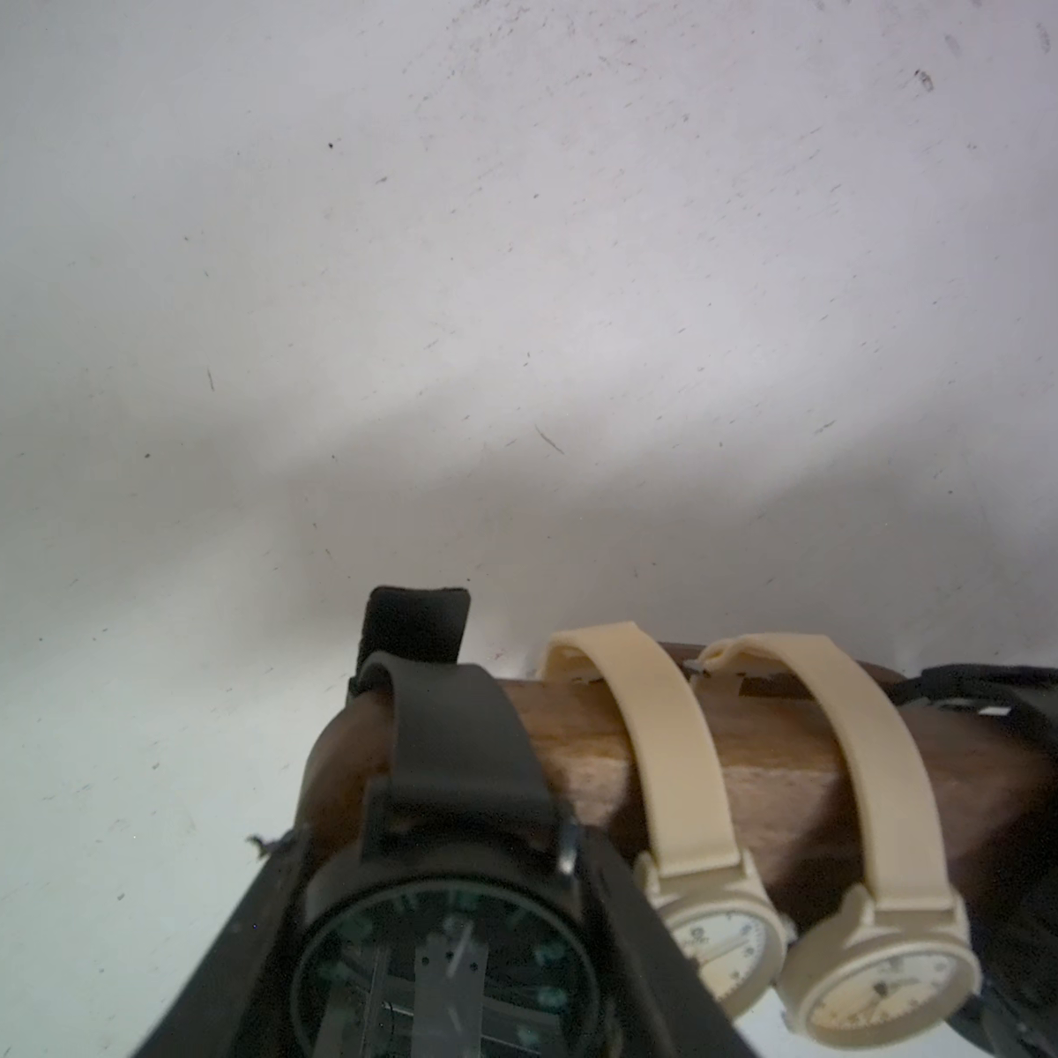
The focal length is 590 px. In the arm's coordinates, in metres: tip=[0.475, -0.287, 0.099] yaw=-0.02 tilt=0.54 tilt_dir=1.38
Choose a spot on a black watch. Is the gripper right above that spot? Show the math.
Black watch: at (445, 972)
Going straight down, the gripper lands at: (447, 857)
Gap right in the image ≈ -0.003 m
Gap up in the image ≈ -0.005 m
Image right, in the arm's axes = (cos(yaw), sin(yaw)) = (cos(-0.02), sin(-0.02)) = (1.000, -0.020)
Image up, in the arm's axes = (-sin(yaw), cos(yaw)) = (0.020, 1.000)
Move = gap right * image right + gap up * image up = -0.003 * (1.000, -0.020) + (-0.005) * (0.020, 1.000) = (-0.003, -0.005) m
New position = tip + move = (0.475, -0.287) + (-0.003, -0.005) = (0.472, -0.292) m
Distance to move = sqrt((-0.003)^2 + (-0.005)^2) = 0.006 m
Lined up (within 0.02 m)? 0.006 < 0.02, so yes
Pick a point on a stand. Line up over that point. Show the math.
Stand: at (599, 760)
Going straight down, the gripper lands at: (447, 857)
Gap right in the image ≈ 0.026 m
Gap up in the image ≈ 0.013 m
Image right, in the arm's axes = (cos(yaw), sin(yaw)) = (cos(-0.02), sin(-0.02)) = (1.000, -0.020)
Image up, in the arm's axes = (-sin(yaw), cos(yaw)) = (0.020, 1.000)
Move = gap right * image right + gap up * image up = 0.026 * (1.000, -0.020) + 0.013 * (0.020, 1.000) = (0.026, 0.012) m
New position = tip + move = (0.475, -0.287) + (0.026, 0.012) = (0.501, -0.275) m
Distance to move = sqrt(0.026^2 + 0.012^2) = 0.029 m
Already lined up (within 0.02 m)? 0.029 >= 0.02, so no
